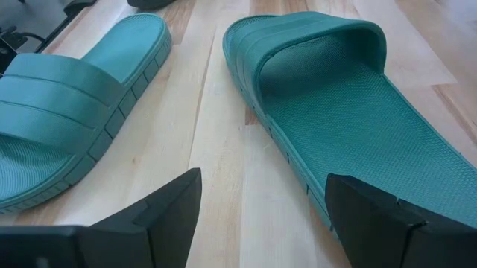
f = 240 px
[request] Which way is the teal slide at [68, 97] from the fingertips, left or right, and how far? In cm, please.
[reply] 14.6 centimeters to the left.
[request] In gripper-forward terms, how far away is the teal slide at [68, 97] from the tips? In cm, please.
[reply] About 9.3 centimeters.
